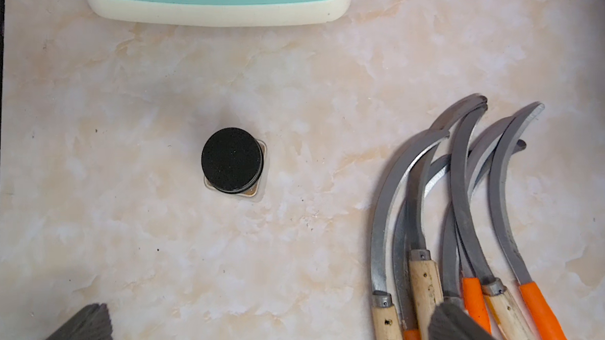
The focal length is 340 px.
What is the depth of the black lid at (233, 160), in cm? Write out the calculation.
Real size ≈ 4.2 cm
Edges: (201, 160), (262, 160)
Size in the image = 262 − 201 = 61 px
Distance from the camera = focal length × real size / size in the image = 340 × 4.2 / 61 = 23.4 cm
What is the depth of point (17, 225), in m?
0.326
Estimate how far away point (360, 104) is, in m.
0.349
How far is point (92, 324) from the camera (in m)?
0.096
